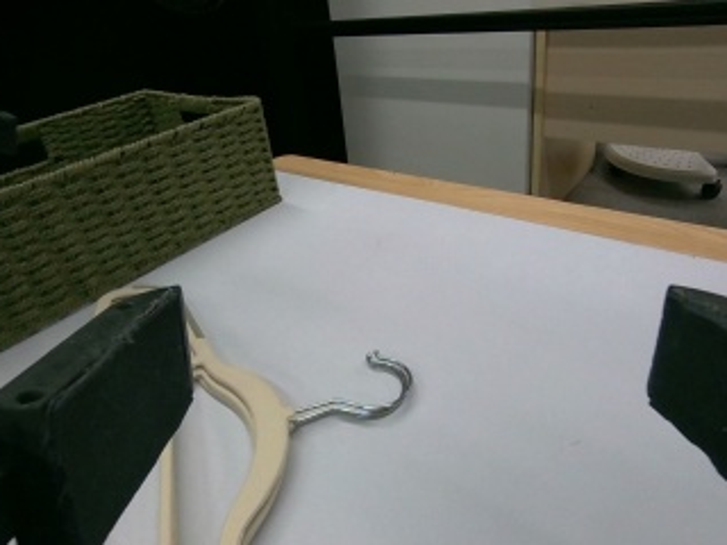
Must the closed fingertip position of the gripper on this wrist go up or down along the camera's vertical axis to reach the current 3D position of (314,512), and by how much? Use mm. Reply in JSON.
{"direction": "down", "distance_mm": 116}

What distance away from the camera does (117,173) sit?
1.452 feet

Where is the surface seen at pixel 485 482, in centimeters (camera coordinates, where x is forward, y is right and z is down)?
(25.2, 6.3, 10.8)

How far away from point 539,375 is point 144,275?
0.37m

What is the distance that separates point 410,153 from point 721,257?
1.45 m

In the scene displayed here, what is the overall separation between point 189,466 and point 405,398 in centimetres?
13.3

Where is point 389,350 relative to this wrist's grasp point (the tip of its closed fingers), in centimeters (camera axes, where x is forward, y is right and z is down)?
(23.5, 0.7, 4.9)

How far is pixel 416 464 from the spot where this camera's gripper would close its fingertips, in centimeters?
18.4

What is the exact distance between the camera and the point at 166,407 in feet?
0.27

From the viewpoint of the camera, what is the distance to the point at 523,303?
371mm

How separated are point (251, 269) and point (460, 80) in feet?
4.22

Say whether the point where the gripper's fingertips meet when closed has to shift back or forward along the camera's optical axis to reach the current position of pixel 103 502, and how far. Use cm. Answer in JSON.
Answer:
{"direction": "back", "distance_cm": 4.5}

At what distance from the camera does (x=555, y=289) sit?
377mm

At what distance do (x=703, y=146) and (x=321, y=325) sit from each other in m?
1.30

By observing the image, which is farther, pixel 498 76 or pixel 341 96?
pixel 341 96

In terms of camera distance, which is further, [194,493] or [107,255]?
[107,255]

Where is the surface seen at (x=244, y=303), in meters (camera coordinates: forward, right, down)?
(0.424, -0.101, 0.026)

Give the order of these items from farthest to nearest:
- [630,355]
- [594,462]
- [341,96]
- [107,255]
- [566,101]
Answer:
[341,96]
[566,101]
[107,255]
[630,355]
[594,462]

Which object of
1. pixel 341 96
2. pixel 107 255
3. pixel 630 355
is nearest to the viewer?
pixel 630 355

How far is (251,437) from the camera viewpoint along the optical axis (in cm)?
29.9

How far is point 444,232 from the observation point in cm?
47.7

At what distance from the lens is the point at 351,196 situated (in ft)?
1.91

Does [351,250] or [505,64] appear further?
[505,64]

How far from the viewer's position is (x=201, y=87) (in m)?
1.39

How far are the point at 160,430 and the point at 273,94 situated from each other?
162.8cm

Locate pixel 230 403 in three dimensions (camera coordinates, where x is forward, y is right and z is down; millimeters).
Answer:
(322, -86, 85)

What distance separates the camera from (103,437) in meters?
0.07
